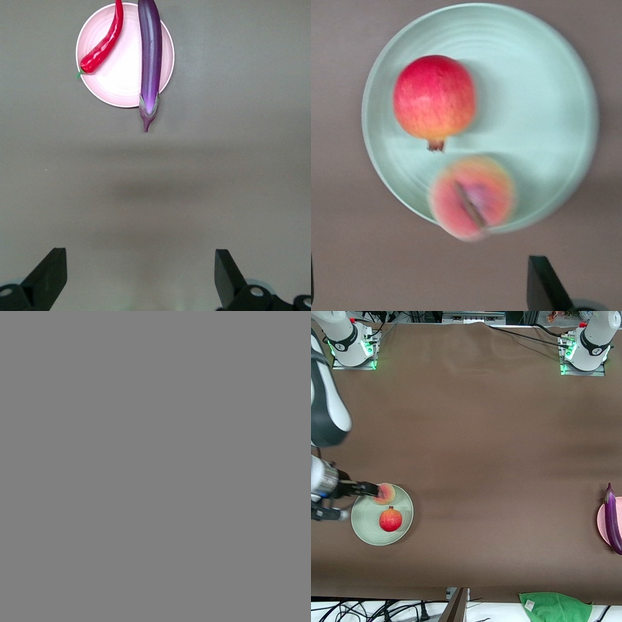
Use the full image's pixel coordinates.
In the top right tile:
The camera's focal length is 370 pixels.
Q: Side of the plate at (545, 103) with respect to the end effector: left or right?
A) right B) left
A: A
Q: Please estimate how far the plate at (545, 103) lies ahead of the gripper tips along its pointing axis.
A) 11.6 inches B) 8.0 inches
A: B
